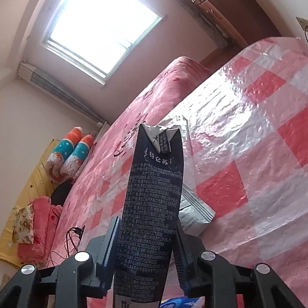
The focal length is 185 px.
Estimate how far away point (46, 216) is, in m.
1.616
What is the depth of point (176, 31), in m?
1.807
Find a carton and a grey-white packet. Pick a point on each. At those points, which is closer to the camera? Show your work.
Carton: pixel (152, 202), depth ≈ 10.4 cm
Grey-white packet: pixel (194, 214), depth ≈ 17.8 cm
Compare the depths: 10.4 < 17.8
Closer: carton
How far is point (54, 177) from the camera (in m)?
2.189
